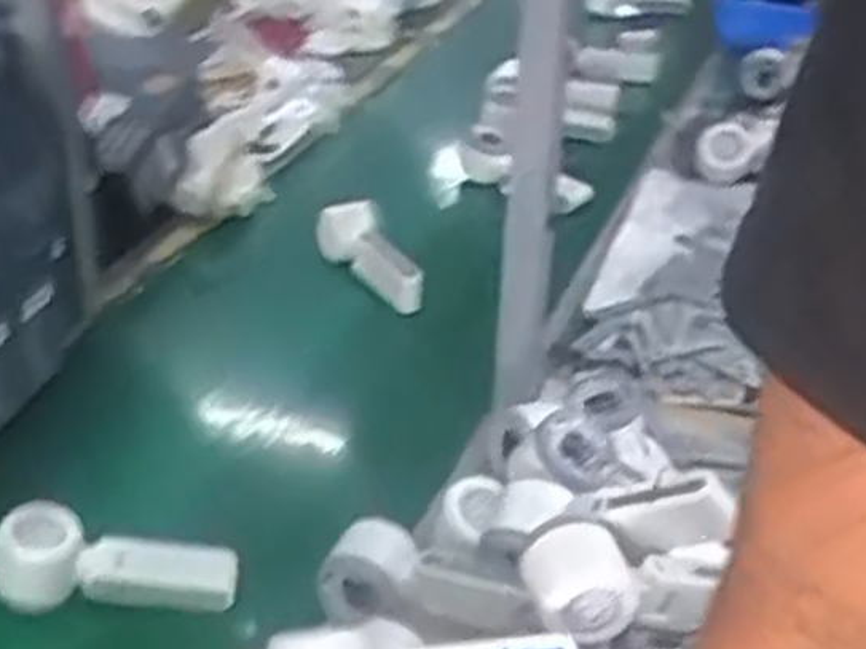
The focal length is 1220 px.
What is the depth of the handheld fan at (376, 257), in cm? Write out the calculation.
Opposite edges: (330, 205), (409, 315)
Physical size ≈ 13.7 cm
Size in pixels = √((409 - 330)² + (315 - 205)²) = 135 px
Distance = focal length × physical size / size in pixels = 1220 × 13.7 / 135 = 123.8 cm
